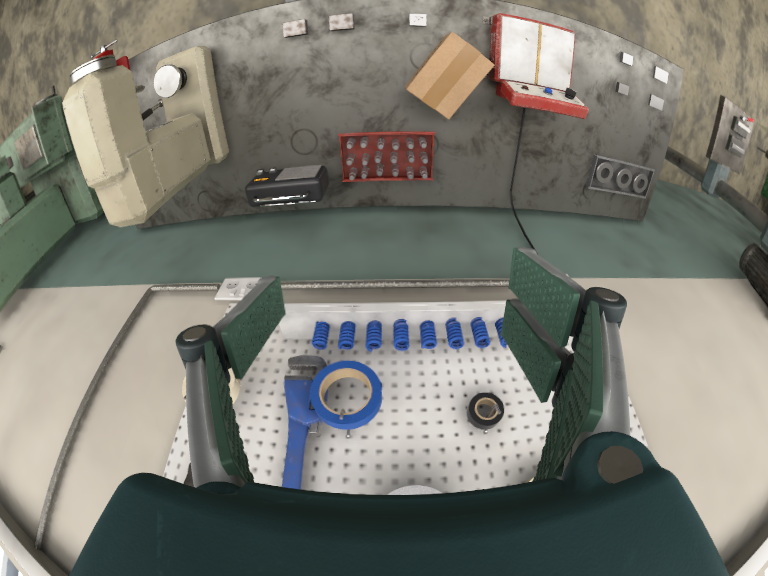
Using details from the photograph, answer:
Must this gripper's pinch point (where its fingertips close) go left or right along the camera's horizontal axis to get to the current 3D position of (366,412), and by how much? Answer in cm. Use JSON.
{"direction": "left", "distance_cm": 3.2}

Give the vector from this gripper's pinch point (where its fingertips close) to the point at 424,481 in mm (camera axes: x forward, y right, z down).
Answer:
(226, 55, 287)

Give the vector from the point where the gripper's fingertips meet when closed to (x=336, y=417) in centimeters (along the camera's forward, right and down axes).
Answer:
(24.6, -7.7, 18.3)

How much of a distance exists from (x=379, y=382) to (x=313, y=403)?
10.8 centimetres

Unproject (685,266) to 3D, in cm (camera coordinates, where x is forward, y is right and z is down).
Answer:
(82.0, 123.1, -8.8)

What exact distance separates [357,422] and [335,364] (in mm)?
108

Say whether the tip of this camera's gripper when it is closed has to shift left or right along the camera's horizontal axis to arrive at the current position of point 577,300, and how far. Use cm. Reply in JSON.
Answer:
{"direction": "right", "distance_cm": 7.3}

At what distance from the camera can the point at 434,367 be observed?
563 mm

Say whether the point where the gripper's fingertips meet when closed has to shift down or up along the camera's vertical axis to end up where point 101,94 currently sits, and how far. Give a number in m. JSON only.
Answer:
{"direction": "up", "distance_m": 0.407}

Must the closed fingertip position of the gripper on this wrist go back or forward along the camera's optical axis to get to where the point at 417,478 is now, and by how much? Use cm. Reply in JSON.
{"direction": "forward", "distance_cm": 23.1}

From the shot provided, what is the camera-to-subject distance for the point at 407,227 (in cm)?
99.3

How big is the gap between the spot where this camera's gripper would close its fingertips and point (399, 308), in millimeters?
373

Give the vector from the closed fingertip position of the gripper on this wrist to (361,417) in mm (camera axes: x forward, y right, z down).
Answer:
(246, -40, 182)

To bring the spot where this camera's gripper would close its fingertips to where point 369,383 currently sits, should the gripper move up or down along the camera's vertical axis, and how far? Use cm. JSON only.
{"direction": "down", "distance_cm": 14.1}

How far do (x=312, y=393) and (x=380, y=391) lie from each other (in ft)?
0.348

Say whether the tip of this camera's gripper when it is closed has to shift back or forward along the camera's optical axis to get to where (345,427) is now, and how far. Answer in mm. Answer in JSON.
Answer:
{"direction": "forward", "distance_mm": 248}

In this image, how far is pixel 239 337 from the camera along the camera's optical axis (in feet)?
0.425

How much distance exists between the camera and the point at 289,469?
38.9 centimetres

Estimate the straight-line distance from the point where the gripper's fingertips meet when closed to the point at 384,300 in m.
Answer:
0.564

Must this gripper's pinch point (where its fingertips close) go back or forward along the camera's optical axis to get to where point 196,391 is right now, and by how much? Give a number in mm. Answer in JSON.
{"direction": "back", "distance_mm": 83}
